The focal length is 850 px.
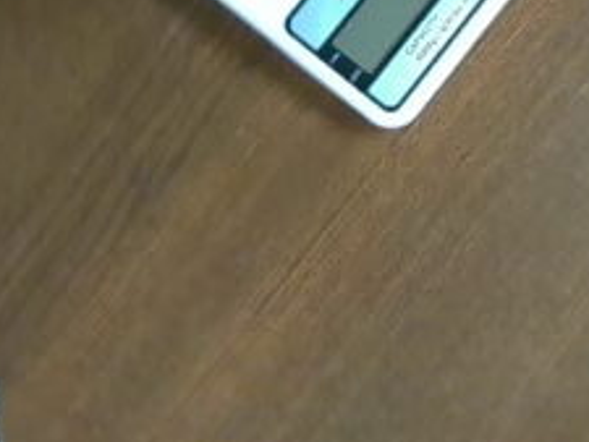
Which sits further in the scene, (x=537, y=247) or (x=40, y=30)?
(x=40, y=30)

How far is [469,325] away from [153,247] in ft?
0.427

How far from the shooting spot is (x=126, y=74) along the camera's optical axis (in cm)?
35.4

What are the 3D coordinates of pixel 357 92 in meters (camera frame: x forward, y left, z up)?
(0.326, -0.025, 0.050)

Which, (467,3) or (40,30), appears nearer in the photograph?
(467,3)

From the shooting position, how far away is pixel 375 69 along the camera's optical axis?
326 mm

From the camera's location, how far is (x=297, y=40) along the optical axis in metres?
0.325

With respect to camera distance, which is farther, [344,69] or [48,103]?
[48,103]

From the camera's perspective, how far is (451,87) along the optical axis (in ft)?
1.113

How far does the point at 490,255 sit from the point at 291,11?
0.124m

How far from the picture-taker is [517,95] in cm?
33.6

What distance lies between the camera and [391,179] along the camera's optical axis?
34.2cm

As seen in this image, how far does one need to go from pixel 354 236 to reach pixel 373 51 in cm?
7.5

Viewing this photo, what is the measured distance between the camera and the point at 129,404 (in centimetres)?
35.4

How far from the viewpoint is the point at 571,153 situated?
334 mm

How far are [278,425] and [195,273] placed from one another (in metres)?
0.068

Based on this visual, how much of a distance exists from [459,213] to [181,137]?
116 millimetres

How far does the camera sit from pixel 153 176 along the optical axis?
353 mm

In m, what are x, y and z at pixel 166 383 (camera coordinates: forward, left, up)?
(0.352, 0.049, -0.063)

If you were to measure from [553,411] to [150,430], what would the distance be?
0.159 meters

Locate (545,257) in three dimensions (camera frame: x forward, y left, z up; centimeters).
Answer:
(33.5, -10.1, -1.5)
